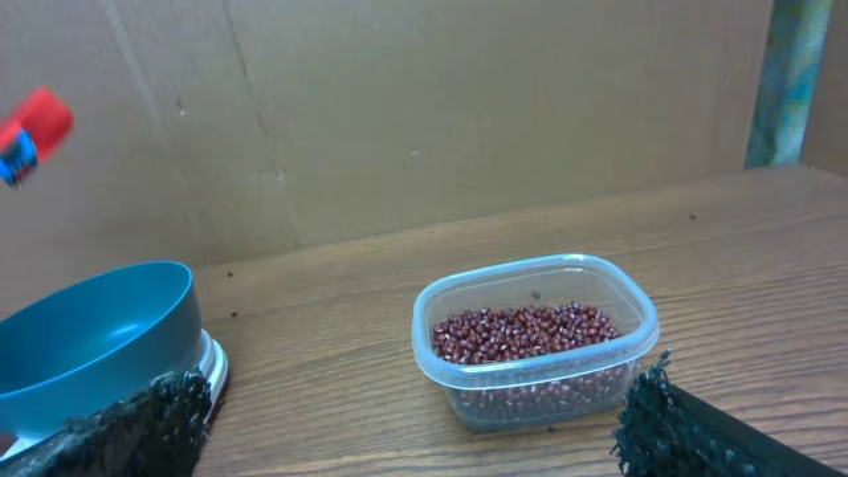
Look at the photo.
(1) Give me the fingertip distance to the bowl @ [107, 333]. Report lengths in mm. Roughly is fine.
Solution: 427 mm
